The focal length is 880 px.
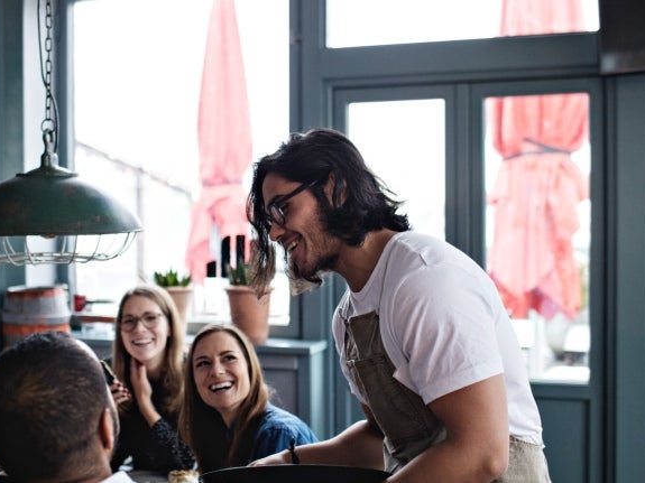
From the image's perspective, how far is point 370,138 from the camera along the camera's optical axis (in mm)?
3932

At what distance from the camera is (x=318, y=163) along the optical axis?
1.81m

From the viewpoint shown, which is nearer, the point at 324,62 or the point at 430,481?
the point at 430,481

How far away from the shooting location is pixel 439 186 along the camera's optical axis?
3846mm

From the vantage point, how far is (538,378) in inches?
147

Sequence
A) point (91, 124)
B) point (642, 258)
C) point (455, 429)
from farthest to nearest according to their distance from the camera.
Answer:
point (91, 124) → point (642, 258) → point (455, 429)

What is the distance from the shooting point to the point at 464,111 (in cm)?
377

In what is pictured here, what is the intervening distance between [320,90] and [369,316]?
2237mm

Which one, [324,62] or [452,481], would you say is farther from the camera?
[324,62]

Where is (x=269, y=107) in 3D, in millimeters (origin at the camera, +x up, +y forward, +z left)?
(628, 4092, 246)

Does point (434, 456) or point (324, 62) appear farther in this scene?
point (324, 62)

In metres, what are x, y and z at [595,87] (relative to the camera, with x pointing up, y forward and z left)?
(0.63, 3.61, -1.11)

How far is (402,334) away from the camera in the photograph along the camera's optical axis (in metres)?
1.64

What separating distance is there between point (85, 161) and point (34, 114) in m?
0.35

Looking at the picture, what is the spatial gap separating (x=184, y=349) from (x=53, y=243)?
1299mm

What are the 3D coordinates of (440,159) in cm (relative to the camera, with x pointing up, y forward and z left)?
(36, 384, -51)

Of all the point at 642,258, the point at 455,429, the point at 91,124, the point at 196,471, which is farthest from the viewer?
the point at 91,124

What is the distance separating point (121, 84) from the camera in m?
4.37

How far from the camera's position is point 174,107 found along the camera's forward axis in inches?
168

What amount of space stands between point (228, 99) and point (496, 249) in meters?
1.42

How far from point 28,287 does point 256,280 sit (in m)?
2.37

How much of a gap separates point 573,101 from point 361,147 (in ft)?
3.00

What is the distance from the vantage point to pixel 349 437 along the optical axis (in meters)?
2.09
